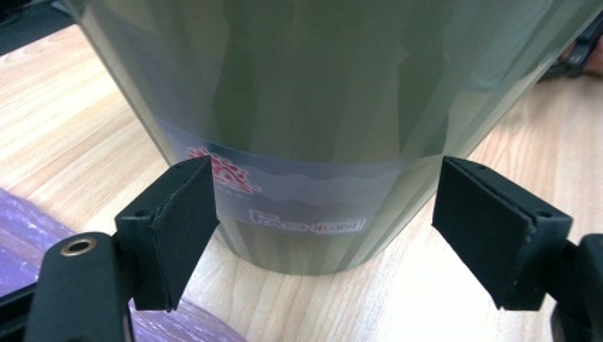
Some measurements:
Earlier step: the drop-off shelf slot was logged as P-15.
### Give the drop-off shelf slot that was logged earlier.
Slot P-15

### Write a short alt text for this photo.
A shiny grey-green tapered container stands on a light wood-grain surface between two black gripper fingers.

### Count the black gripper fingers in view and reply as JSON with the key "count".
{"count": 2}

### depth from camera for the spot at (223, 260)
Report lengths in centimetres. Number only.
19

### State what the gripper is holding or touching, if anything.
The gripper's fingers are on either side of a grey-green tapered container, though it isn't clear whether they are touching it.

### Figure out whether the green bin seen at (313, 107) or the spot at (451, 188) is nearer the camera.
green bin seen at (313, 107)

